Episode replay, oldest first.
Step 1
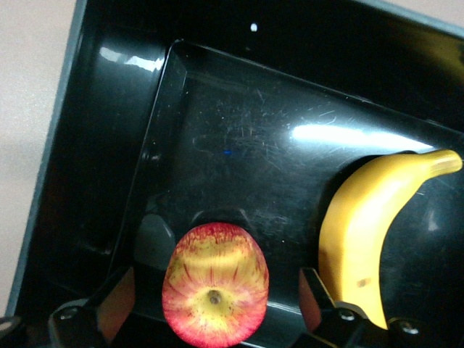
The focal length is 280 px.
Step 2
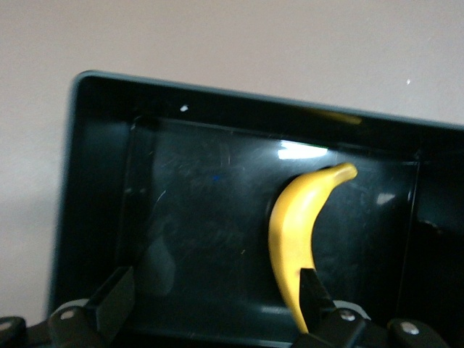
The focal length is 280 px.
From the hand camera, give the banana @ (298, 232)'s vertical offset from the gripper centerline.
0.5 cm up
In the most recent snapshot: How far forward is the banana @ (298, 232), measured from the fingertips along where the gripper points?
~8.9 cm
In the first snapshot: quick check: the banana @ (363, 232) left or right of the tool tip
right
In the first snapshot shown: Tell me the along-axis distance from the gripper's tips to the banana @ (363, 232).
~2.5 cm
